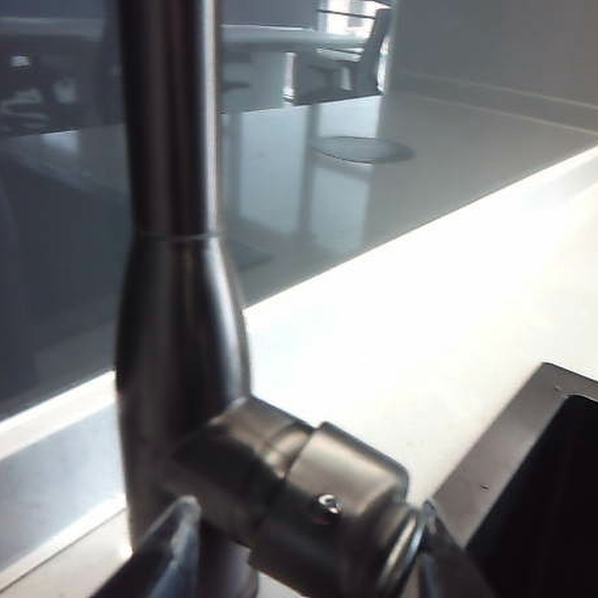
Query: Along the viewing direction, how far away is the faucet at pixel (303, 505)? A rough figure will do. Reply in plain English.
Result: Measured from the camera, the faucet at pixel (303, 505) is 148 millimeters away.
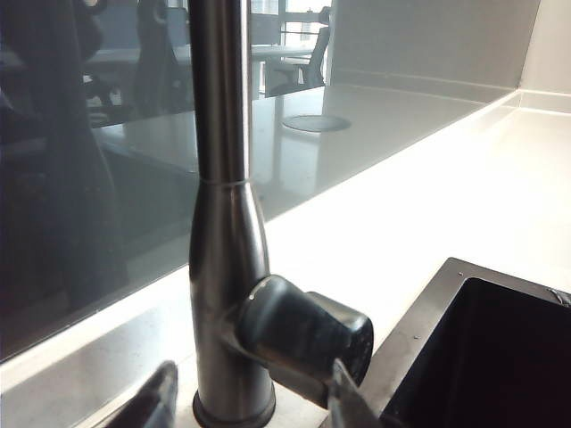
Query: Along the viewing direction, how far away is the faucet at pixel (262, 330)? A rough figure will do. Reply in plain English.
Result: Measured from the camera, the faucet at pixel (262, 330) is 158 millimeters away.
